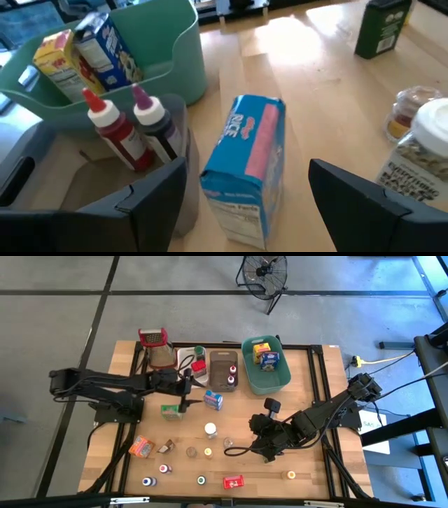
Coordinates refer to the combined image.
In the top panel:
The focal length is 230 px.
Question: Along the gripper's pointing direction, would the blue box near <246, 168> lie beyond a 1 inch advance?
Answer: no

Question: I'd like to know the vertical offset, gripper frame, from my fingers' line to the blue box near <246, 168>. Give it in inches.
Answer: down: 0.3

